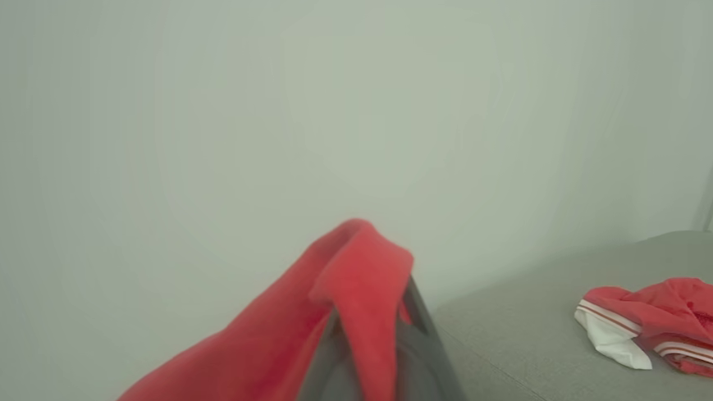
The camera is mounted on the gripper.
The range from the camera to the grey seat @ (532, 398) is 46 centimetres.
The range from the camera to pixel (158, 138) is 51 centimetres.
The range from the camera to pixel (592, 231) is 117 centimetres.
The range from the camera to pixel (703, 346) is 43 centimetres.
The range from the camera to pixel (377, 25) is 62 centimetres.
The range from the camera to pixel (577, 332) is 54 centimetres.
